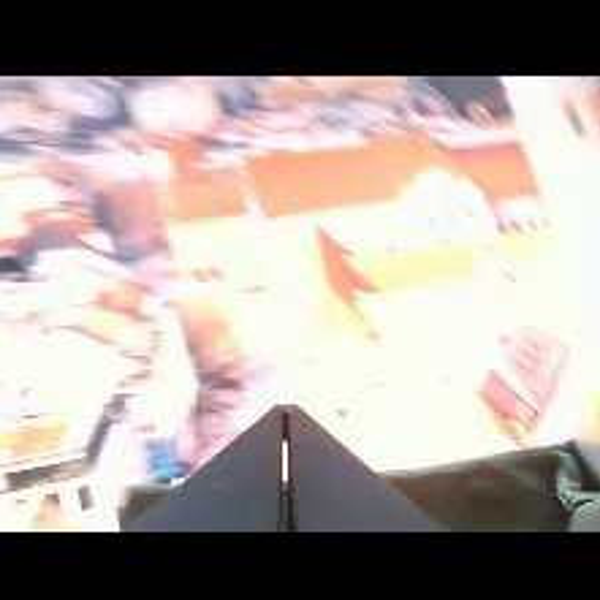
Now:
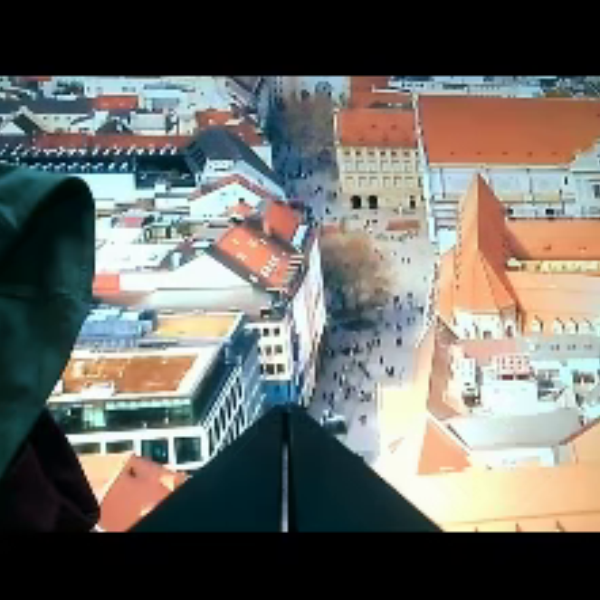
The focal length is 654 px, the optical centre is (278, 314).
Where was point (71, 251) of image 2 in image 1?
out of view
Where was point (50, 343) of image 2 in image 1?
out of view
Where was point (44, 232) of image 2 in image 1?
out of view
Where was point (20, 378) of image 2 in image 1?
out of view
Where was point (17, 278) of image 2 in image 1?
out of view
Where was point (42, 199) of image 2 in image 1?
out of view
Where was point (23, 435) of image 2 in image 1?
out of view
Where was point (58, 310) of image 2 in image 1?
out of view
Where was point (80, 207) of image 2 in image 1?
out of view
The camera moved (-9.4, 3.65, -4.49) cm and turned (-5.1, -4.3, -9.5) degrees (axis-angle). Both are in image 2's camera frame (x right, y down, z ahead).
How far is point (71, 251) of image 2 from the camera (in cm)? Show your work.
Match in image 1: out of view, so can't triangulate
Depth by eye ≈ 44.8 cm
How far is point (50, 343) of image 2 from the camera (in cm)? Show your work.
Match in image 1: out of view, so can't triangulate
Depth by eye ≈ 42.3 cm
